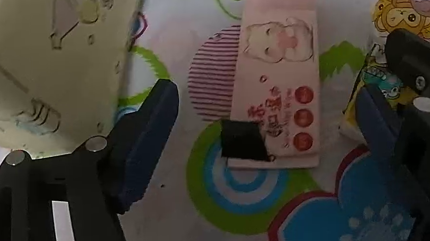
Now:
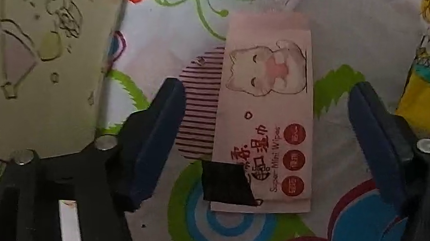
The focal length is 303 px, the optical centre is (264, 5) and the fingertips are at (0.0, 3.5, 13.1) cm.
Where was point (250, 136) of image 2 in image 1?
[265, 97]
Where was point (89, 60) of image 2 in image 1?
[117, 32]
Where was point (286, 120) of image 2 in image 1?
[297, 83]
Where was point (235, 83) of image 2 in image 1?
[251, 51]
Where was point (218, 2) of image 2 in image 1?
out of view
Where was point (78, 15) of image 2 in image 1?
out of view
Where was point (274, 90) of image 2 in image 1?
[286, 58]
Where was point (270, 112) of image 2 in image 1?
[282, 76]
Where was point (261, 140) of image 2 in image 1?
[275, 100]
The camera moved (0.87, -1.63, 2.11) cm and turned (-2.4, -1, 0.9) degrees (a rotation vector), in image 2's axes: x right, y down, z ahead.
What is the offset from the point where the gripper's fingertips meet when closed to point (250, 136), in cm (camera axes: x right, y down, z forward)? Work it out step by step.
In image 1: (265, 97)
Lens distortion: too large to triangulate
Estimated depth ≈ 11.2 cm
Right of the camera ≈ -0.6 cm
Down from the camera ≈ 5.2 cm
Offset = (right, down, depth) - fingertips = (-0.6, 5.2, 11.2) - (0.0, 3.5, 13.1) = (-0.6, 1.7, -1.9) cm
Is that point where the fingertips would close? maybe
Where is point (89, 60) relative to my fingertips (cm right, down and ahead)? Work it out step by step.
In image 1: (117, 32)
Lens distortion: too large to triangulate
Estimated depth ≈ 11.8 cm
Right of the camera ≈ -7.9 cm
Down from the camera ≈ 2.5 cm
Offset = (right, down, depth) - fingertips = (-7.9, 2.5, 11.8) - (0.0, 3.5, 13.1) = (-7.9, -1.0, -1.3) cm
Is that point where the fingertips would close? no
